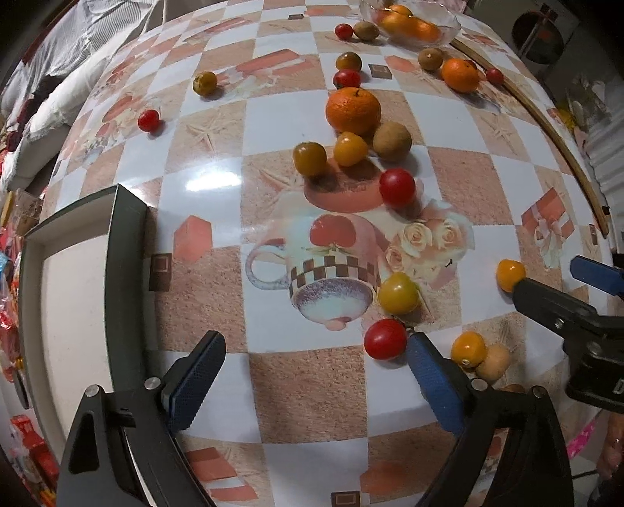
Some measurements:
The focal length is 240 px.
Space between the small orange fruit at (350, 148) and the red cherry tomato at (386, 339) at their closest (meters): 0.091
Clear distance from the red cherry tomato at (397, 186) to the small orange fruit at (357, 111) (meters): 0.032
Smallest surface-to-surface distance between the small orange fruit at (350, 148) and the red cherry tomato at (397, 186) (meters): 0.017
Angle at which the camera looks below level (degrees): 78
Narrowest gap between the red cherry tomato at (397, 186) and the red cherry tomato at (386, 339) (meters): 0.062
